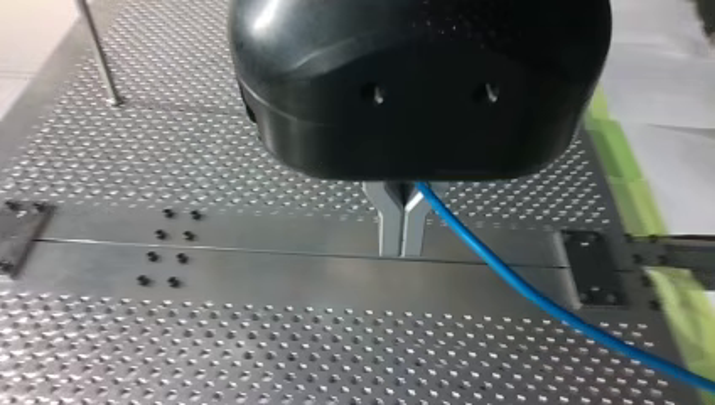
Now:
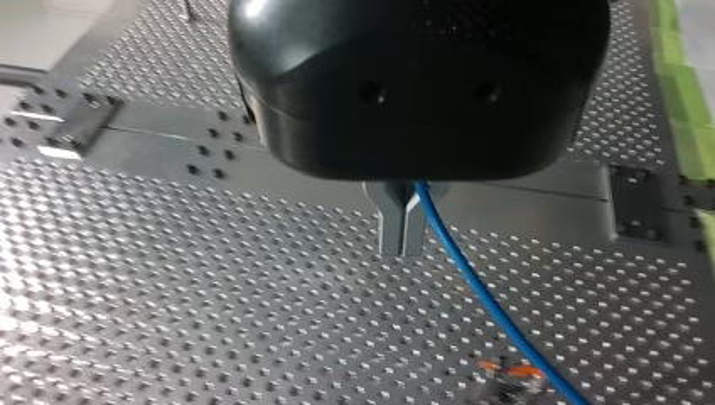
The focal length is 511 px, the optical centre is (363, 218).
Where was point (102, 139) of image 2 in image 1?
[34, 255]
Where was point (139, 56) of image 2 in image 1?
[64, 150]
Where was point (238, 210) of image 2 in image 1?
[201, 323]
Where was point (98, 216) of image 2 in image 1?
[42, 351]
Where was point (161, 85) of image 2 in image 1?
[94, 182]
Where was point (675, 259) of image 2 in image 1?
[636, 321]
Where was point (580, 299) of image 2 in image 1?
[559, 376]
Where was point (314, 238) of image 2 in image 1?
[288, 345]
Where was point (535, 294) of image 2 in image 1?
[517, 377]
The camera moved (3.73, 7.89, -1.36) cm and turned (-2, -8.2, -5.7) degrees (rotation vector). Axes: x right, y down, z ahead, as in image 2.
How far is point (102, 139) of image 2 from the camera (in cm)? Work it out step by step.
Match in image 1: (34, 255)
Lens distortion: small
Corrected for the turn = (34, 255) rotated by (2, 8.2, 5.7) degrees = (128, 208)
Disparity in y = 208 - 139 = 69 px
Pixels from centre = 208 - 218 = -10 px
Depth = (focal length * move down - pixels from centre * move ahead) / disparity = (511 * 7.89 - (-10) * (-1.36)) / 69 = (4031.79 - 13.6) / 69 = 4018.19 / 69 = 58.2 cm
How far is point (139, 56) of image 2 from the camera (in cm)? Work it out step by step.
Match in image 1: (64, 150)
Lens distortion: small
Corrected for the turn = (64, 150) rotated by (2, 8.2, 5.7) degrees = (162, 113)
Disparity in y = 113 - 56 = 57 px
Pixels from centre = 113 - 218 = -105 px
Depth = (focal length * move down - pixels from centre * move ahead) / disparity = (511 * 7.89 - (-105) * (-1.36)) / 57 = (4031.79 - 142.8) / 57 = 3888.99 / 57 = 68.2 cm
